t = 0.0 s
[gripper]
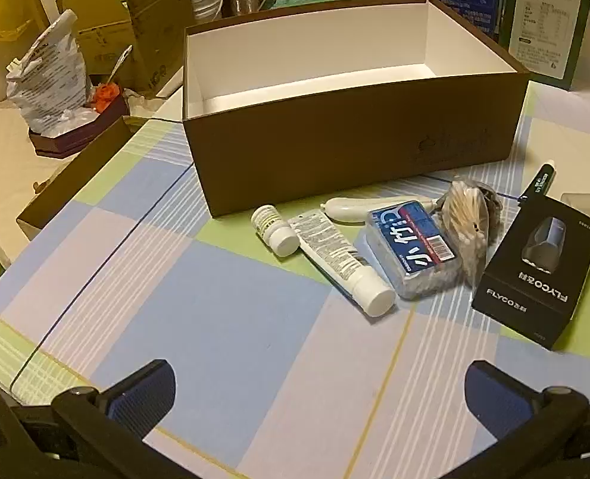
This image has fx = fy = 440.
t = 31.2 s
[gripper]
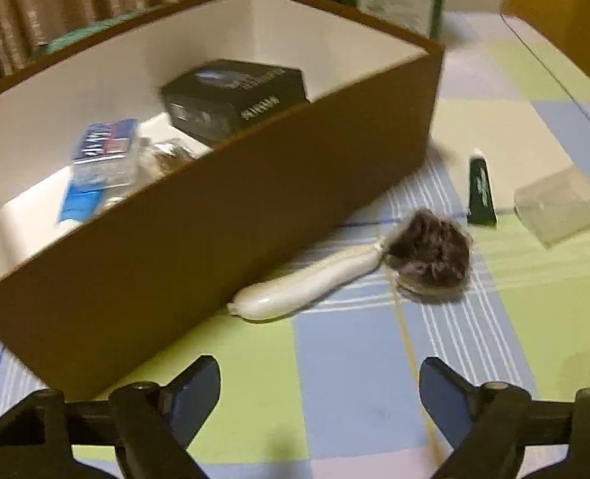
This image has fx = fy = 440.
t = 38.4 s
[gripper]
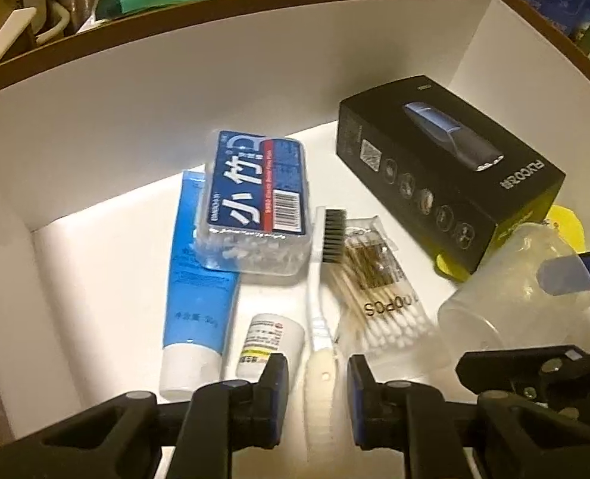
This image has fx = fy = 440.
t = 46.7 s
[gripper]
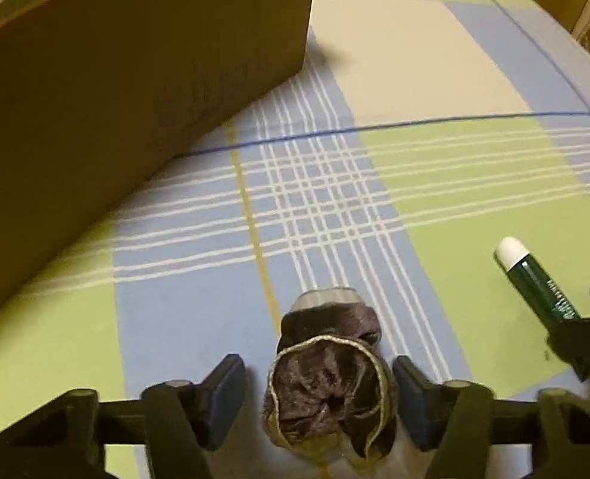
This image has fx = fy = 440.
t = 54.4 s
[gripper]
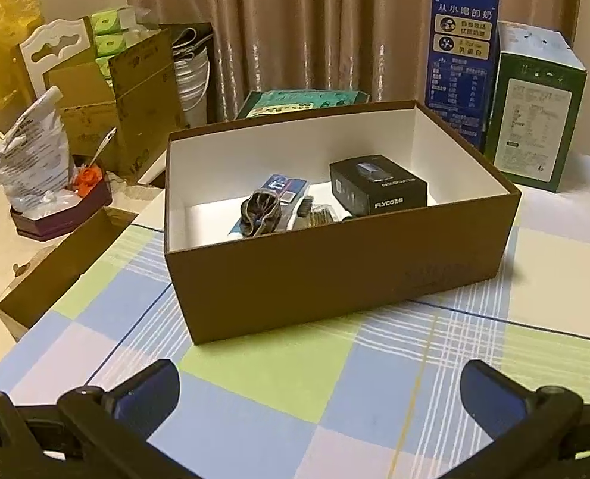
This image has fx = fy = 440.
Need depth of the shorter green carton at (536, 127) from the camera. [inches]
Estimated at 21.6 inches.
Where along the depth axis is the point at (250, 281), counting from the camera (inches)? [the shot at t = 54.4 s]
About 15.1 inches.
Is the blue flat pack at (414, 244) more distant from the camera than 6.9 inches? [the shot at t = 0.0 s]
yes
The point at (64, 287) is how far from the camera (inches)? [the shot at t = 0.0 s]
Somewhere near 15.7 inches.
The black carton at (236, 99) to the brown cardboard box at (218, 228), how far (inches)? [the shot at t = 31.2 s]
I get 5.5 inches.
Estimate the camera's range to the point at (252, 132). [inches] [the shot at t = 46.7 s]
9.9 inches, roughly.
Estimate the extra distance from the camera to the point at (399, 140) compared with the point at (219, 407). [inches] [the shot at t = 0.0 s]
It's 4.3 inches deeper.
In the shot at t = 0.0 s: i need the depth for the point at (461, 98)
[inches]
15.4 inches from the camera.
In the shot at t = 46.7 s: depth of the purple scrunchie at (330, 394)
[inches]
I'd estimate 4.9 inches.
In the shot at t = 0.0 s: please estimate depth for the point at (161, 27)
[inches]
49.7 inches.
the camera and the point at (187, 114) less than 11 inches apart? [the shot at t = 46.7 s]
yes
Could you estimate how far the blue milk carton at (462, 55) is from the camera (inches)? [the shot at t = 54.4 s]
About 21.3 inches.
